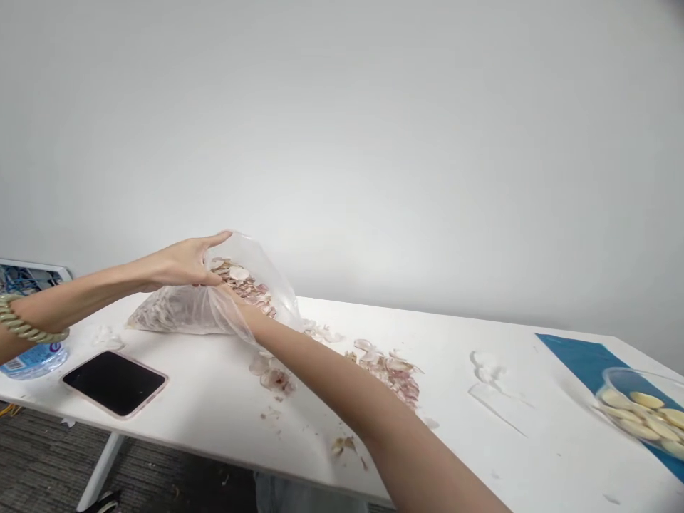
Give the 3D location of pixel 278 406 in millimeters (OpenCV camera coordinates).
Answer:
(-91, 288, 311)

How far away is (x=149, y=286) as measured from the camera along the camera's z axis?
17.5 cm

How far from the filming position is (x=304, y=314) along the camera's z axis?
0.519 meters

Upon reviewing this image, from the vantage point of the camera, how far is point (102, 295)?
14.6 cm

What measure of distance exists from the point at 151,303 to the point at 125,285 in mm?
254

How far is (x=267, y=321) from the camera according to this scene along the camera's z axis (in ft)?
0.929

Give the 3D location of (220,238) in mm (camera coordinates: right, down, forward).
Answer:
(-150, -30, 254)

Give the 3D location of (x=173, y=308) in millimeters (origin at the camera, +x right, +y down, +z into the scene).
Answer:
(-264, 111, 303)

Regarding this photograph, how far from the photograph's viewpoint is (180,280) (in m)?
0.185

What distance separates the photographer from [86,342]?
0.313 meters

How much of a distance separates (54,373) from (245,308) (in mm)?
351

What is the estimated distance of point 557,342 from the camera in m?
0.614

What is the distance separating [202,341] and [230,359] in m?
0.074

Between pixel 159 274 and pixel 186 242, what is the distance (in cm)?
5.6

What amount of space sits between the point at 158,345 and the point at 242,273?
0.240 metres

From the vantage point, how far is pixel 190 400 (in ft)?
0.922

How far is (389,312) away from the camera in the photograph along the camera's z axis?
60.8 cm

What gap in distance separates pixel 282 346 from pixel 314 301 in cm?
34.6
